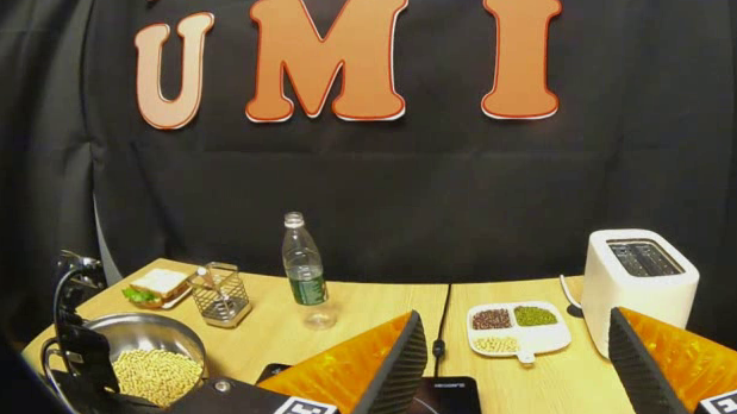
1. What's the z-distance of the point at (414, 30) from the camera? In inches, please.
About 27.3 in from the camera.
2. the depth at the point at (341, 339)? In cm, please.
Close to 61.6 cm.
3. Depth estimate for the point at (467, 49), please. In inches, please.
About 27.1 in.
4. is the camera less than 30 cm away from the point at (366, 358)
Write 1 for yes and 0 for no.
1
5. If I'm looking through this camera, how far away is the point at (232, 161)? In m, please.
Somewhere near 0.876 m.
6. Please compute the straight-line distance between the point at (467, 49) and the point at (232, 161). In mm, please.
Roughly 610 mm in a straight line.
